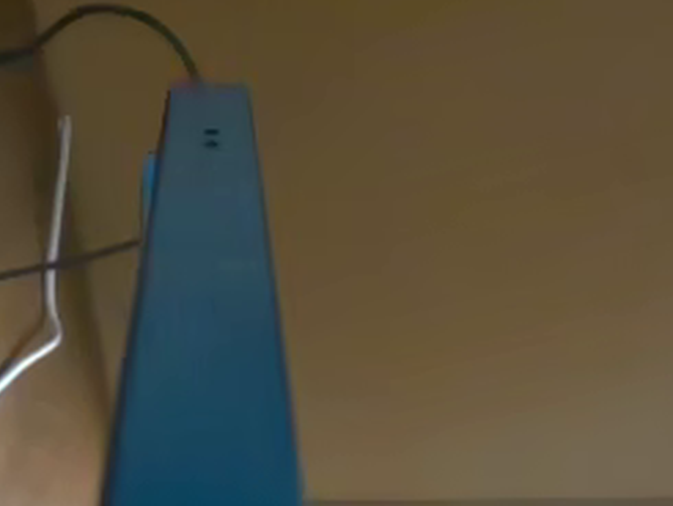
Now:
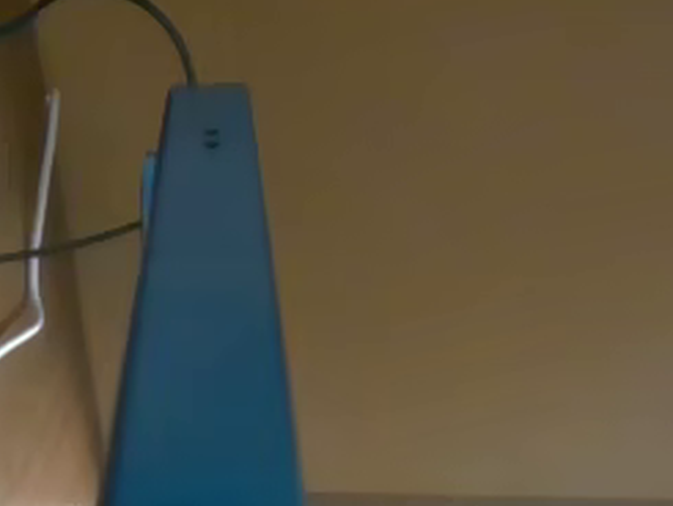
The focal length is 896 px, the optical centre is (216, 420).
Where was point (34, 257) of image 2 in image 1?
[50, 270]
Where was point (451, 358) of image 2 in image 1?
[461, 363]
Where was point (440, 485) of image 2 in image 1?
[455, 489]
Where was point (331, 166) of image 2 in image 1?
[337, 178]
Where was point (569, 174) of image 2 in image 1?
[571, 178]
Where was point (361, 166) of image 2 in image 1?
[366, 177]
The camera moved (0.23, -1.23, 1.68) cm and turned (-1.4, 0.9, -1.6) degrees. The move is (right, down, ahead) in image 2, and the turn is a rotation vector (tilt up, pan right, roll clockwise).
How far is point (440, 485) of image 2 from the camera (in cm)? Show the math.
Same point in image 1: (455, 489)
Lens distortion: small
Corrected for the turn = (455, 489) rotated by (1.4, -0.9, 1.6) degrees = (438, 473)
Parallax in y = 473 - 485 = -12 px
Pixels from centre = 473 - 420 = 53 px
Depth = (focal length × move down - pixels from centre × move ahead) / parallax = (896 × (-1.23) - 53 × 1.68) / (-12) = (-1102.08 - 89.04) / (-12) = -1191.12 / (-12) = 99.3 cm
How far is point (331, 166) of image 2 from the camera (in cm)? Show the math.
Same point in image 1: (337, 178)
Lens distortion: small
Corrected for the turn = (337, 178) rotated by (1.4, -0.9, 1.6) degrees = (331, 158)
Parallax in y = 158 - 166 = -8 px, too small to triangulate
Depth by eye ≈ 82.0 cm
